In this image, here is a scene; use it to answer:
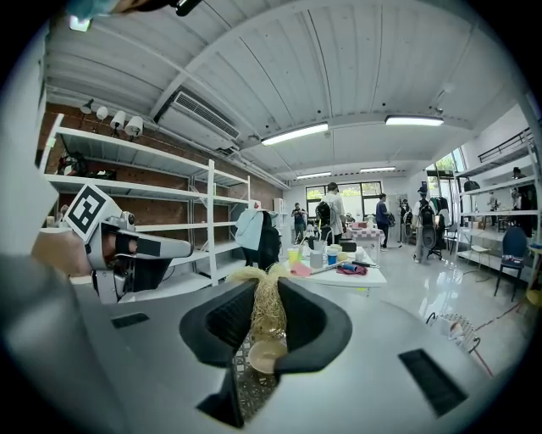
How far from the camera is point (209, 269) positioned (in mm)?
2022

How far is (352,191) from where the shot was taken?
4424mm

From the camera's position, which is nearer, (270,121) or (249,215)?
(249,215)

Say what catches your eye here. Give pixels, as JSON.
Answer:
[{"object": "scrubber", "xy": [268, 315]}, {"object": "bowl", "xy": [267, 356]}]

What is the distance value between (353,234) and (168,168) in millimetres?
3301

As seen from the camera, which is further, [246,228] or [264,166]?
[264,166]

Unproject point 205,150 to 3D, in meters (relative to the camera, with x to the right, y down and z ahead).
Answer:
(-1.311, -1.300, 2.288)

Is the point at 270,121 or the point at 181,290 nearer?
the point at 181,290

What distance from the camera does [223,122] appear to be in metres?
1.769

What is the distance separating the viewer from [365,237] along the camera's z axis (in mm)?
2019

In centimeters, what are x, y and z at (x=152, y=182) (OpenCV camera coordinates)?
(-175.4, -47.4, 149.2)

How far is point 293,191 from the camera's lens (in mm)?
5303

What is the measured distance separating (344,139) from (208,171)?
2.987 meters

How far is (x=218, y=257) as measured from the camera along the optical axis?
98.02 inches

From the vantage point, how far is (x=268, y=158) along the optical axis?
365.4 cm

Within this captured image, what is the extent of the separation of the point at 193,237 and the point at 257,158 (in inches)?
111.90

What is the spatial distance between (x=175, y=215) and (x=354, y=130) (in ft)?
12.497

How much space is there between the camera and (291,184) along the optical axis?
209.22 inches
